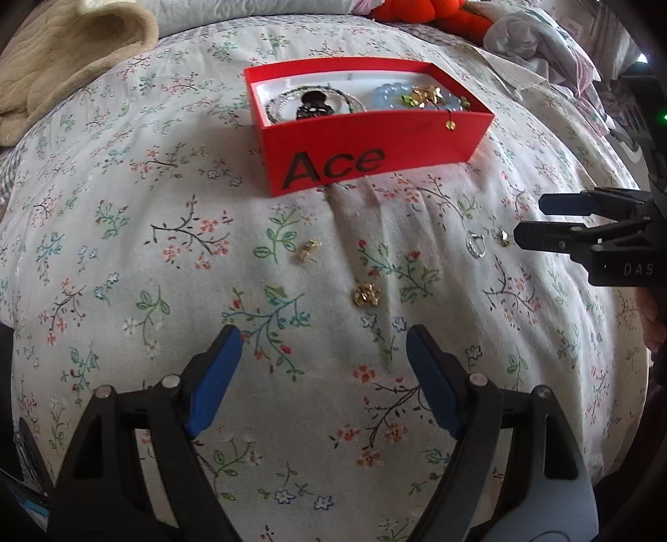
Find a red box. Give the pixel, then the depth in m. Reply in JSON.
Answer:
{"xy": [367, 141], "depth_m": 0.143}

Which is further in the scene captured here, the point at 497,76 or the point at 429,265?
the point at 497,76

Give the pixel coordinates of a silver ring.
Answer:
(476, 246)

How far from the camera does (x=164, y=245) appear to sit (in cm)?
13.5

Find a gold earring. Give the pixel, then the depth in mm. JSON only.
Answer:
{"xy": [309, 249], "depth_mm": 146}

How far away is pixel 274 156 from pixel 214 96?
0.209 meters

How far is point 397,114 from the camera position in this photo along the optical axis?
127mm

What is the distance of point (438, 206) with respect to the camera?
0.517ft

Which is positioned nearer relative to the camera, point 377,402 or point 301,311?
point 377,402

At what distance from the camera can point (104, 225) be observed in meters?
0.141

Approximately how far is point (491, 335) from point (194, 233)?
0.187 metres

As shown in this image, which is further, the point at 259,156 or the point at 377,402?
the point at 259,156

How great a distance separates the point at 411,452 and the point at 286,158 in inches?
6.67

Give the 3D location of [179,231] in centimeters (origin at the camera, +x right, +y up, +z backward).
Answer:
(-8.9, 1.9, -14.1)

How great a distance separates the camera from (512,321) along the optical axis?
12.6cm

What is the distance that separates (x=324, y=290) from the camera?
0.448ft

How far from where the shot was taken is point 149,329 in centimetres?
11.6

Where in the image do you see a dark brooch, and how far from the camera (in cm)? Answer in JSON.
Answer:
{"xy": [313, 106], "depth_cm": 13.6}

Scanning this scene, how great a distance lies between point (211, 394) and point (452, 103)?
237 mm

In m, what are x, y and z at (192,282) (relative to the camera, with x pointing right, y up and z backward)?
(-0.072, -0.011, -0.130)

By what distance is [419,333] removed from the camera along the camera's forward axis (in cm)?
9.7
